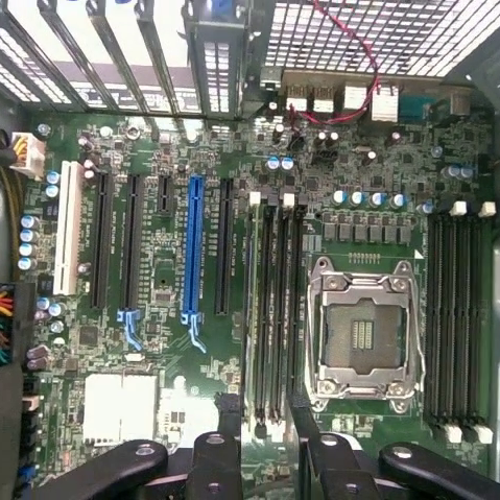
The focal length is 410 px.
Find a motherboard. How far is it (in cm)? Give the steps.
Pixel: (261, 259)
Endpoints: (38, 301), (489, 297)
Span in pixels = √((489 - 38)² + (301 - 297)²) = 451 px
Real span ≈ 30.4 cm
Distance from the camera = focal length · real span / span in pixels = 410 · 30.4 / 451 = 27.6 cm
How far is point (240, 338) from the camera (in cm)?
27.6
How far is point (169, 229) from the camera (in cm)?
27.9
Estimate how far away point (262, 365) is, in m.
0.274
